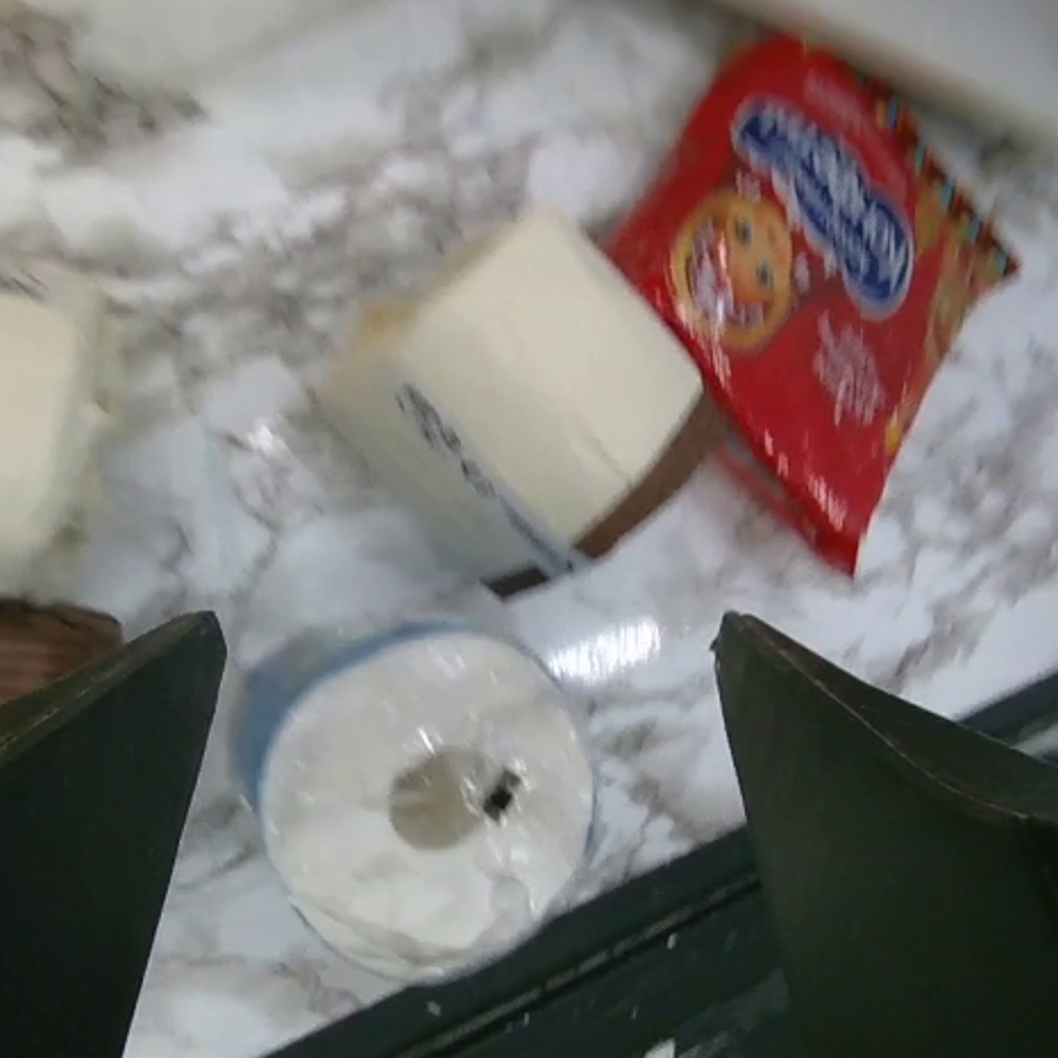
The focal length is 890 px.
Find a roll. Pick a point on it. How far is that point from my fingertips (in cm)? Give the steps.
Where the fingertips would meet: pixel (465, 636), depth ≈ 14.9 cm
Roll: pixel (418, 784), depth ≈ 29.1 cm
Forward = object depth - fingertip depth = 29.1 - 14.9 = 14.2 cm
Right of the fingertips ≈ -2.1 cm
Down from the fingertips ≈ 6.7 cm
Total distance = sqrt(forward^2 + right^2 + down^2) = sqrt(14.2^2 + (-2.1)^2 + 6.7^2) = 15.8 cm
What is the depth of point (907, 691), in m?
0.51
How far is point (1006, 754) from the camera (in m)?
0.09
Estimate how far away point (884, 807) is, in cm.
8.5
